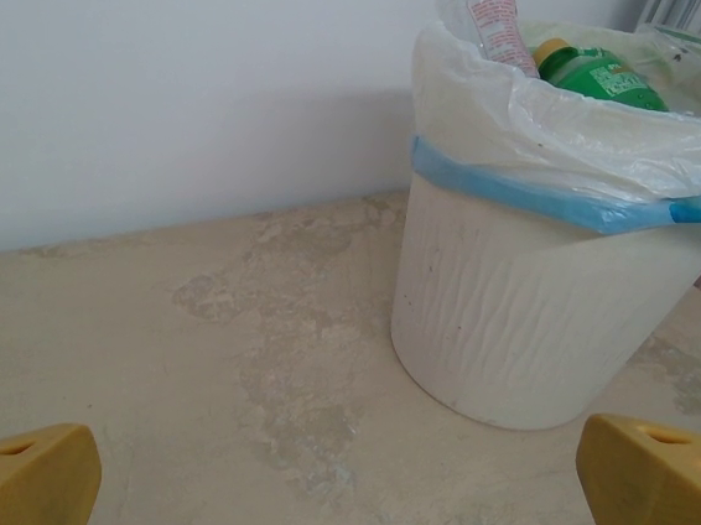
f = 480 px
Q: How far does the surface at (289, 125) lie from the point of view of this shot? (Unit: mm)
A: The surface at (289, 125) sits about 654 mm away.
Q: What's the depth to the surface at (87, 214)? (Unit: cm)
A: Roughly 60.4 cm from the viewpoint.
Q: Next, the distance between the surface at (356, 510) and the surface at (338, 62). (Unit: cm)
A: My estimate is 52.4 cm.
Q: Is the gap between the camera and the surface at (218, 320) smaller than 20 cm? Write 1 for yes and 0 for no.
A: 0
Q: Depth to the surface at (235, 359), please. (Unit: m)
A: The surface at (235, 359) sits about 0.473 m away.
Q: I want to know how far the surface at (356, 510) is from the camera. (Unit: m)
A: The camera is 0.370 m from the surface at (356, 510).
